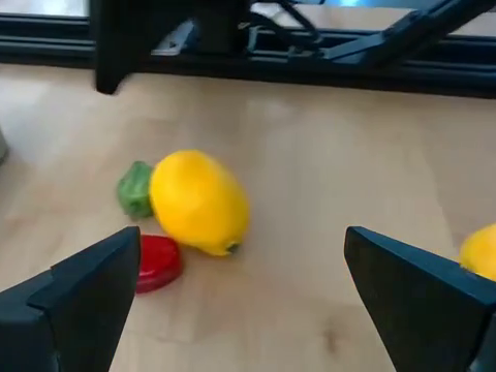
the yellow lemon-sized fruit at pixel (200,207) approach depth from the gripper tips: 2.5 inches.
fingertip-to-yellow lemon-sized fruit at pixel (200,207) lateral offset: Left: 0.7 inches.
